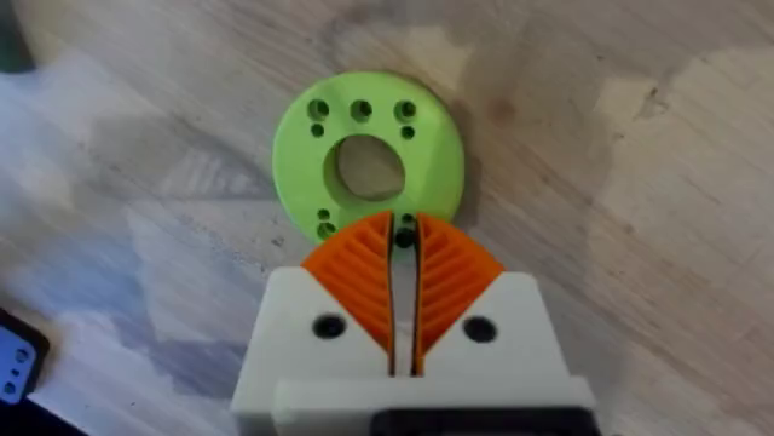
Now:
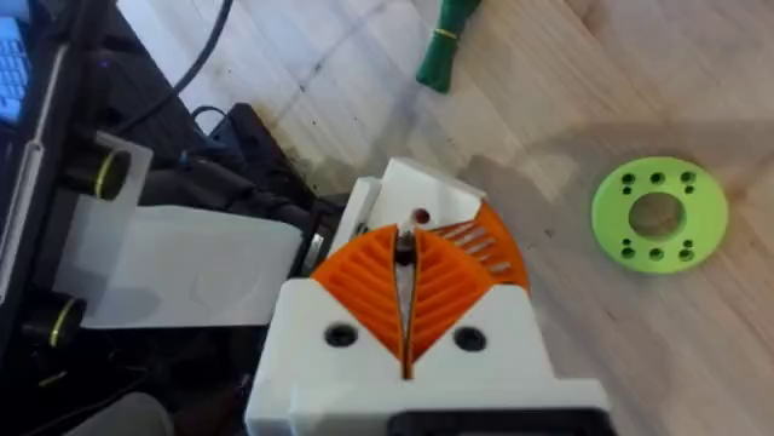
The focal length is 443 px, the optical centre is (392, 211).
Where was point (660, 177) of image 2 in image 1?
[365, 109]
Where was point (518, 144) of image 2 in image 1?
[169, 119]
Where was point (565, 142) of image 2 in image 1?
[228, 94]
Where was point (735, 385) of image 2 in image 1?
[579, 366]
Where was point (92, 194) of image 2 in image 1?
out of view
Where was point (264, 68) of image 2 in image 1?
out of view
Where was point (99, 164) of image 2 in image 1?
out of view
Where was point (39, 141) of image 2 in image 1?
out of view
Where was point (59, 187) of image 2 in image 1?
out of view
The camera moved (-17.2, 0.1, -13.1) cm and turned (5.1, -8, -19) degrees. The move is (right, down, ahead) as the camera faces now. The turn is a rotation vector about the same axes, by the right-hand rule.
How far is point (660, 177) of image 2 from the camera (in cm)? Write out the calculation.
Match in image 1: (365, 109)
Lens distortion: small
With the camera's turn undone = (365, 109) rotated by (-5.1, 8, 19) degrees = (454, 156)
Shift in x = 454 - 660 = -206 px
Pixels from centre = 454 - 392 = 62 px
Depth = (focal length * move right - pixels from centre * move ahead) / shift = (443 * (-17.2) - 62 * (-13.1)) / (-206) = (-7619.6 - (-812.2)) / (-206) = -6807.4 / (-206) = 33.0 cm
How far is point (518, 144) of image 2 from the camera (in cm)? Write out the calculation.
Match in image 1: (169, 119)
Lens distortion: small
With the camera's turn undone = (169, 119) rotated by (-5.1, 8, 19) degrees = (276, 110)
Shift in x = 276 - 518 = -242 px
Pixels from centre = 276 - 392 = -116 px
Depth = (focal length * move right - pixels from centre * move ahead) / shift = (443 * (-17.2) - (-116) * (-13.1)) / (-242) = (-7619.6 - 1519.6) / (-242) = -9139.2 / (-242) = 37.8 cm
